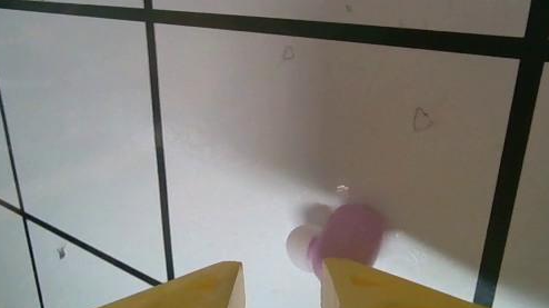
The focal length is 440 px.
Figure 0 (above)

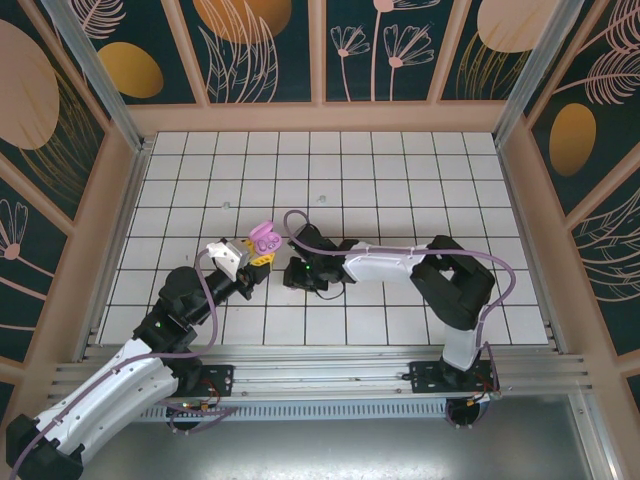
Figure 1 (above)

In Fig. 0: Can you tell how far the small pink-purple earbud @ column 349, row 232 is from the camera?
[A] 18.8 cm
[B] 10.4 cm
[B] 10.4 cm

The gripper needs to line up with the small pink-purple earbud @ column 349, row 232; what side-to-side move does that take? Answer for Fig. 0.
right: 1.6 cm

